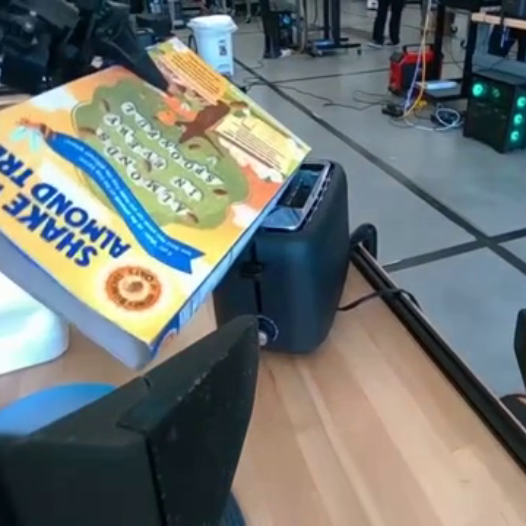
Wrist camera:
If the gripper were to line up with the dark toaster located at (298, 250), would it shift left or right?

left

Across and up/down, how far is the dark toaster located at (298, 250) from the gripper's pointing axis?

4.8 cm to the left, then 11.5 cm down

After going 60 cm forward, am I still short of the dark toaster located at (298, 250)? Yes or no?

no

